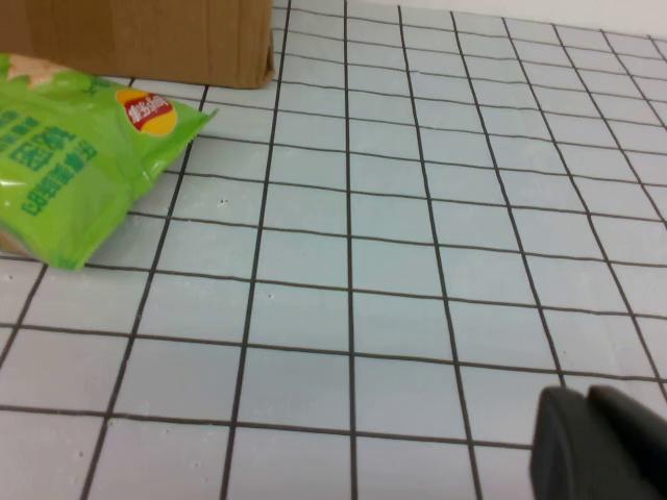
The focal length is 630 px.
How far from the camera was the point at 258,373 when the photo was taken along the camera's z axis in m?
0.27

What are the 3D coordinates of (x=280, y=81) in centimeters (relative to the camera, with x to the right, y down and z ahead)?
(-3.5, -12.8, 44.4)

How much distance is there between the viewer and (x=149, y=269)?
11.92 inches

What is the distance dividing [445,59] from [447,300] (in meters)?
0.26

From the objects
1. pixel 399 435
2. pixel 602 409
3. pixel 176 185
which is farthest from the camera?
pixel 176 185

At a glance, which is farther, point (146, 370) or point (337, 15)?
point (337, 15)

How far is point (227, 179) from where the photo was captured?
0.36 metres

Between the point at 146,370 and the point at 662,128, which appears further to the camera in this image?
the point at 662,128

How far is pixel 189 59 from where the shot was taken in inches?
16.09

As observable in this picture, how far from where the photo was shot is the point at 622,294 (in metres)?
0.34

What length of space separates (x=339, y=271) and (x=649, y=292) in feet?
0.55

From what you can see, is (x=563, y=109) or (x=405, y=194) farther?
(x=563, y=109)

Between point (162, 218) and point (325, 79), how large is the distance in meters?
0.19

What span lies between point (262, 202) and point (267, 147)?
0.05 meters

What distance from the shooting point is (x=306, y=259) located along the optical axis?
0.32 metres

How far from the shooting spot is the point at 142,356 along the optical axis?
10.52 inches

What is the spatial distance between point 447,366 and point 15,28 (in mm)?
328

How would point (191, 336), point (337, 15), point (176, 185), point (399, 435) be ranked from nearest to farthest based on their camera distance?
point (399, 435) → point (191, 336) → point (176, 185) → point (337, 15)

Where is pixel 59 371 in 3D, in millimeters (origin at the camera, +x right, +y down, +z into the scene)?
(-109, 43, 257)

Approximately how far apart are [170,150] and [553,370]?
21.4cm

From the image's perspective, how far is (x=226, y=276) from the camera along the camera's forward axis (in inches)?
12.05

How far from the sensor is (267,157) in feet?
1.24

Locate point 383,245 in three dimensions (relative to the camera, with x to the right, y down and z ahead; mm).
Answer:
(28, -10, 337)
